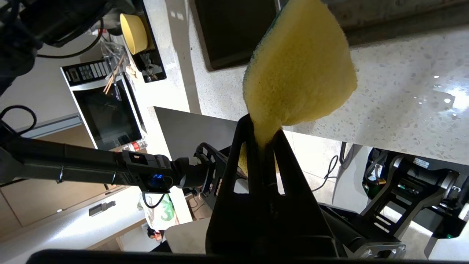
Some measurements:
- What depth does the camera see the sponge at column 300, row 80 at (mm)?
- I'd estimate 103 mm.
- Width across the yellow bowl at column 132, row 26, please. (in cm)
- Close to 7.4 cm.
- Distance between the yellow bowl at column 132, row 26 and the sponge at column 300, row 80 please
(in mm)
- Looks like 759 mm.
